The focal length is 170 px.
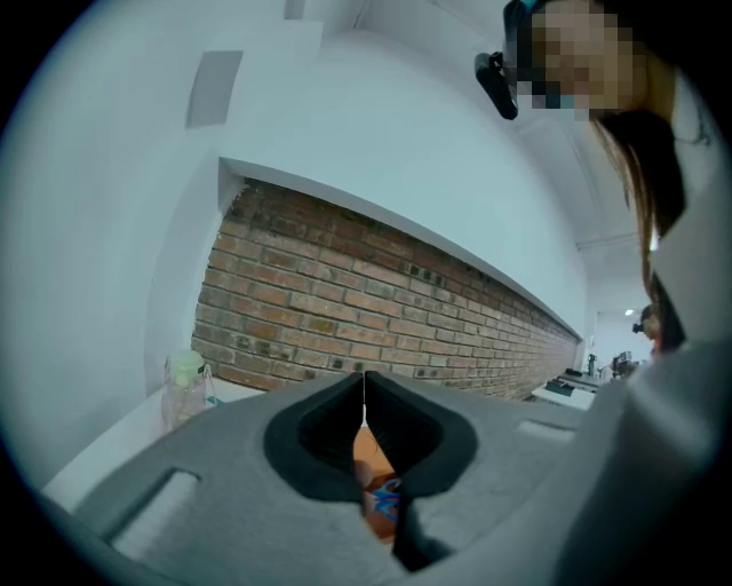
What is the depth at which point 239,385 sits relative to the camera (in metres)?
0.46

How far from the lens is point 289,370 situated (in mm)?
523

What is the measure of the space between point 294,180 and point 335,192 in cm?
12.7

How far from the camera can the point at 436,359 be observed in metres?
0.72

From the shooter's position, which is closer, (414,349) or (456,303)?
(414,349)

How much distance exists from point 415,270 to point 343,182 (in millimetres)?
432

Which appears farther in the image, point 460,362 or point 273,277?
point 460,362

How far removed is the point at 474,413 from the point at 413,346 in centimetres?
67.6

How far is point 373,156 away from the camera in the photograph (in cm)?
47.8

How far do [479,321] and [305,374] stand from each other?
88.7 centimetres

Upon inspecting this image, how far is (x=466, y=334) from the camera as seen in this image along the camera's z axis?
79.3 centimetres

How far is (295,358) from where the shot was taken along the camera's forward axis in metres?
0.53

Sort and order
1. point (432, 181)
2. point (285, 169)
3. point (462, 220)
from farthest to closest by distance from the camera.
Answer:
point (462, 220)
point (432, 181)
point (285, 169)

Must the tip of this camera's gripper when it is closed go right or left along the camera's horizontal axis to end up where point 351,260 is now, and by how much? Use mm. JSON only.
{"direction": "left", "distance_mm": 57}

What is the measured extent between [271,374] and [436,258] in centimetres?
79.6

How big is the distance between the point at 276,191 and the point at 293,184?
0.12m

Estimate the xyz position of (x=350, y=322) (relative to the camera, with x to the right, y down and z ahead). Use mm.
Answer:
(-53, 110, 598)

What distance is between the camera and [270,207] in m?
0.51

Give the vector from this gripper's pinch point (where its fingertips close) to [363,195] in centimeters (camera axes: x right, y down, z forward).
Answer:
(-1.5, -33.4, 35.6)

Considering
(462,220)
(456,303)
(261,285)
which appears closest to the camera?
(261,285)

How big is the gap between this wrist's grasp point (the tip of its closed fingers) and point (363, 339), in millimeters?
516

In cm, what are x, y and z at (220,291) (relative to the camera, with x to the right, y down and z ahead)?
(-46.3, 0.1, 45.5)

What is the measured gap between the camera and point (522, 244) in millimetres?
813

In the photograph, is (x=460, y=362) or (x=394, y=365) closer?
(x=394, y=365)

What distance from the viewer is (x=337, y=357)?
0.58 metres

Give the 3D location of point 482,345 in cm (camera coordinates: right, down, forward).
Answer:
(65.9, 30.7, 84.5)

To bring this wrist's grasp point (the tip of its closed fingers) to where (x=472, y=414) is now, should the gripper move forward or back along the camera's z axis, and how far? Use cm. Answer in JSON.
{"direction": "back", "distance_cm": 6.0}
